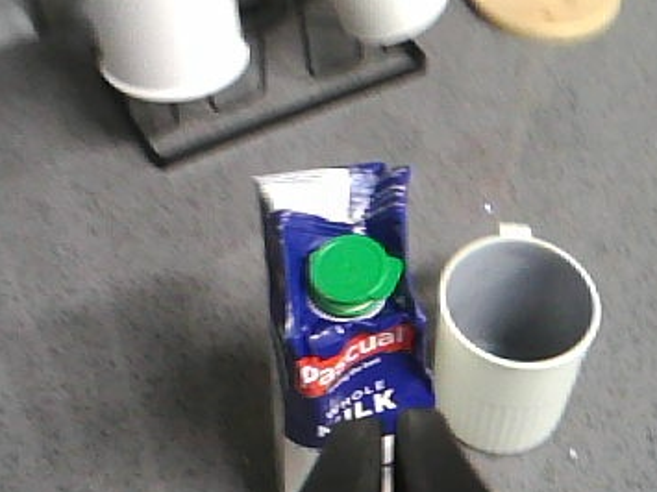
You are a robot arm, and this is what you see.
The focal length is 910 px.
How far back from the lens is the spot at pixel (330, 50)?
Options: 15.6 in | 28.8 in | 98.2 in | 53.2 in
28.8 in

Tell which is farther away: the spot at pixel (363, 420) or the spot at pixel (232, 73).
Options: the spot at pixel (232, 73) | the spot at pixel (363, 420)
the spot at pixel (232, 73)

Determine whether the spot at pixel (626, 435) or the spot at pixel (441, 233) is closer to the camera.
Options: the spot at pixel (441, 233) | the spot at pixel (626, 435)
the spot at pixel (626, 435)

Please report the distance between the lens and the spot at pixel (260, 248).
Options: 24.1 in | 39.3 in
24.1 in

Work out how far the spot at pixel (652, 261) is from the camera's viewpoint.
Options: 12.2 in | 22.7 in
22.7 in

